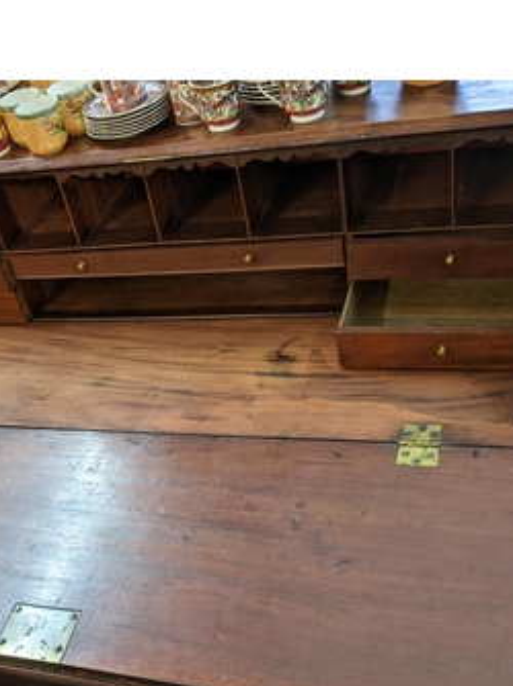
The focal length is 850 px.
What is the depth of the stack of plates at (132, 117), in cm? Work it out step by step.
Edge pixels: (84, 123), (169, 99)
Physical span ~ 14.6 cm
Span in the image = sqrt((169 - 84)**2 + (123 - 99)**2) = 88 px
Depth = focal length * physical span / span in the image = 850 * 14.6 / 88 = 141.0 cm
